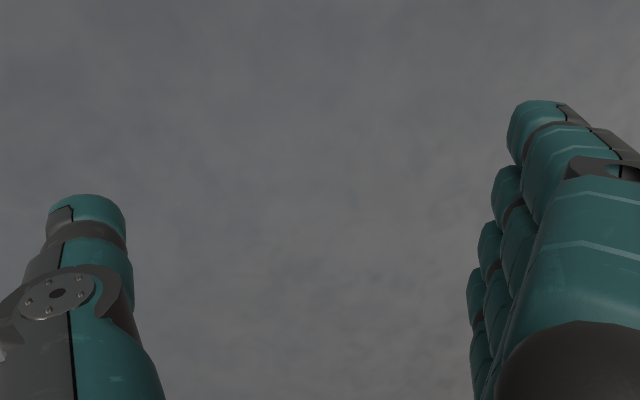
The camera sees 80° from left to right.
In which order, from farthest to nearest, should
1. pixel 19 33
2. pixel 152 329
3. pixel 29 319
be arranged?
pixel 152 329
pixel 19 33
pixel 29 319

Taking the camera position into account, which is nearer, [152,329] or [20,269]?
[20,269]

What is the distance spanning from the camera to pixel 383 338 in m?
0.421

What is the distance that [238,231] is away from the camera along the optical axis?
1.122 feet

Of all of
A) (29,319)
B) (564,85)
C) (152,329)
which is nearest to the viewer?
(29,319)

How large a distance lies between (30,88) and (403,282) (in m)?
0.356

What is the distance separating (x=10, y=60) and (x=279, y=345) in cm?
33.4

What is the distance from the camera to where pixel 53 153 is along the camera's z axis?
0.960ft

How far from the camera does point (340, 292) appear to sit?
0.387 m

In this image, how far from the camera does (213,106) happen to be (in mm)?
294

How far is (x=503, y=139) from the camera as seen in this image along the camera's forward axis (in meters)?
0.340

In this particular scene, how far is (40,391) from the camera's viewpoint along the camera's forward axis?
81 millimetres

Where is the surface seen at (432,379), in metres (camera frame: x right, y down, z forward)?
(0.136, 0.217, 0.461)

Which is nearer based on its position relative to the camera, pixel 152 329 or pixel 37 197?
pixel 37 197

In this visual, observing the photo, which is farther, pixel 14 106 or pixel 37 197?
pixel 37 197

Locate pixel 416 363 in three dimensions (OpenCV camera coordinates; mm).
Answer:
(113, 191, 445)

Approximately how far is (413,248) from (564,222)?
0.312 m

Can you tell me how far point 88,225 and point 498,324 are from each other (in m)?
0.152

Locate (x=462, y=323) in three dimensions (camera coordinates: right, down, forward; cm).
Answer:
(16.0, 13.8, 42.8)

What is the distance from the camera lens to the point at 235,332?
1.279 feet

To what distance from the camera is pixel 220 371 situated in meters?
0.409

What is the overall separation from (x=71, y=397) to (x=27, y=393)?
0.011 metres

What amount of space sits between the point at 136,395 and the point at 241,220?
0.839ft
